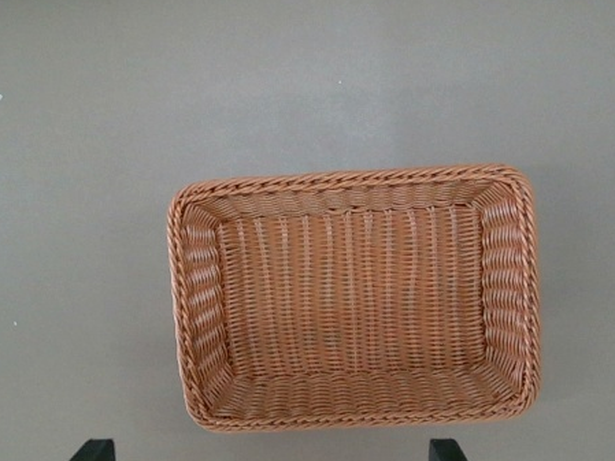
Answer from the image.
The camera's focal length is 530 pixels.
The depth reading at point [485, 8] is 539 millimetres.
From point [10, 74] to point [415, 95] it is 424 millimetres.
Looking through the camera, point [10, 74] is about 560 millimetres away.
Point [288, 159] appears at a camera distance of 554 millimetres.
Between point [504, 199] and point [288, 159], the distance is 217 millimetres.
